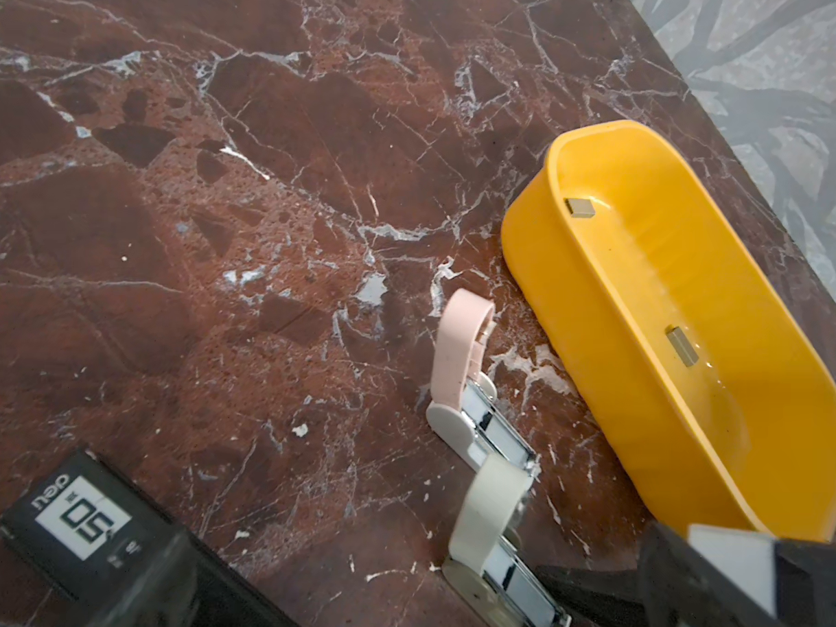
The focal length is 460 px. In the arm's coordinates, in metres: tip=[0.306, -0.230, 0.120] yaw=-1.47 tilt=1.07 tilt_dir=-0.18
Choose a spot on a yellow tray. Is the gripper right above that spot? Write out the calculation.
Yellow tray: pixel (703, 382)
Going straight down, the gripper lands at: (281, 569)
Offset right in the image ≈ 0.292 m
Offset up in the image ≈ 0.114 m
Image right, in the arm's axes = (cos(yaw), sin(yaw)) = (cos(-1.47), sin(-1.47)) = (0.101, -0.995)
Image up, in the arm's axes = (-sin(yaw), cos(yaw)) = (0.995, 0.101)
Move = offset right · image right + offset up · image up = 0.292 · (0.101, -0.995) + 0.114 · (0.995, 0.101) = (0.143, -0.279) m
New position = tip + move = (0.306, -0.230) + (0.143, -0.279) = (0.449, -0.509) m
Length of the move = √(0.143² + (-0.279)²) = 0.314 m
Lined up (within 0.02 m)? 0.314 ≥ 0.02, so no
